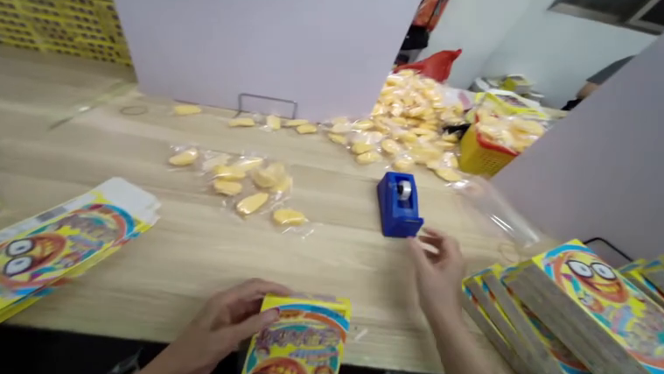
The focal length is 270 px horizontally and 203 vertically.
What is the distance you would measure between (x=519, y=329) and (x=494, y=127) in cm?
47.2

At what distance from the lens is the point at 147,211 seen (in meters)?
0.455

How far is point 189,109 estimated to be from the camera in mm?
684

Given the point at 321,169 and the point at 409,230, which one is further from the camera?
the point at 321,169

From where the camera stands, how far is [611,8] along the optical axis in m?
1.509

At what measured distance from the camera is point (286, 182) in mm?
549

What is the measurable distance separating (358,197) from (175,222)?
12.87 inches

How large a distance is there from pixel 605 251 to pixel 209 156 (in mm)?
775

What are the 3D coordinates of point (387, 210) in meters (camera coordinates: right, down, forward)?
(0.103, 0.054, 0.522)

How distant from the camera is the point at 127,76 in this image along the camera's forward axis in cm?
74.5

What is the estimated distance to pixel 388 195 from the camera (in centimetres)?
53.0

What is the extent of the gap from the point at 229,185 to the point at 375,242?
292mm

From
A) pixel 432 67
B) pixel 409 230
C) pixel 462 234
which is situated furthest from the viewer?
pixel 432 67

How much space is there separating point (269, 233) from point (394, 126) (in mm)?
483

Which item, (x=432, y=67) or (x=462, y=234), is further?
(x=432, y=67)

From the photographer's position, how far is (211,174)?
1.698ft

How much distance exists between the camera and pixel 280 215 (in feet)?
1.615

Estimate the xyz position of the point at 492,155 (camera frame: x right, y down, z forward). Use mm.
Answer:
(373, -95, 607)

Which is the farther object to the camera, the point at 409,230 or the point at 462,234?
the point at 462,234

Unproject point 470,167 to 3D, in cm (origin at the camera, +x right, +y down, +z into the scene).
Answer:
(35.0, -6.5, 67.2)

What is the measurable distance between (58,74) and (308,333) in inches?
38.87

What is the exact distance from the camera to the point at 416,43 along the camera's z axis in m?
1.439

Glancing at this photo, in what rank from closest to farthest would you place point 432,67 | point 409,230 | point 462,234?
1. point 409,230
2. point 462,234
3. point 432,67
